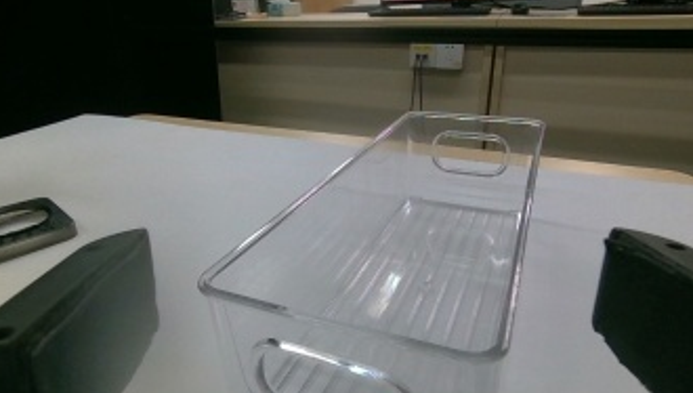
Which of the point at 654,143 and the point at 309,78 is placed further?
the point at 309,78

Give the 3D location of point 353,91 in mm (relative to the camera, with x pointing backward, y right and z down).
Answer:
(-1662, 25, -377)

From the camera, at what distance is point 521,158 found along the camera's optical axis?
1.103 feet

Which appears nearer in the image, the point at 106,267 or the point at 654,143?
the point at 106,267

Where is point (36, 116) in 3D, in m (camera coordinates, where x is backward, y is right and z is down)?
(-1.283, -0.889, -0.229)

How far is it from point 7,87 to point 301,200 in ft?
4.46

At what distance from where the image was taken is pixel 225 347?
15.7cm

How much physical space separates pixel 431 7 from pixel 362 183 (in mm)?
1719

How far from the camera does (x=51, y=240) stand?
323mm

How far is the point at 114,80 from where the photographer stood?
153.2 centimetres

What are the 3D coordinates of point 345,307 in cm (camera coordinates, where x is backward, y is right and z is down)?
(-25.5, -0.1, 6.3)

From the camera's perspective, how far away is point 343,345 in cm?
13.6

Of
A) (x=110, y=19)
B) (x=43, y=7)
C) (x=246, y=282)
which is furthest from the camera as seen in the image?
(x=110, y=19)

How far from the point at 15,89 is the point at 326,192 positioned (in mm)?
1359

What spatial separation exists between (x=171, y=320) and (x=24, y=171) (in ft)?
1.15

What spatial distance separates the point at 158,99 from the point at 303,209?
58.54 inches

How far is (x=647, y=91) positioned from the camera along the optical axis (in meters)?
1.33

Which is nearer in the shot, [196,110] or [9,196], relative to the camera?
[9,196]

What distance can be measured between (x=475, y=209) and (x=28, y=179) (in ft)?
1.42

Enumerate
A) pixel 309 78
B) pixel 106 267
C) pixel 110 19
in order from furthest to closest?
pixel 309 78, pixel 110 19, pixel 106 267

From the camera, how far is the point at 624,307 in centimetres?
8.5

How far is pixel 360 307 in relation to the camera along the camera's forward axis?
0.841 ft

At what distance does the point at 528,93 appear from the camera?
57.59 inches
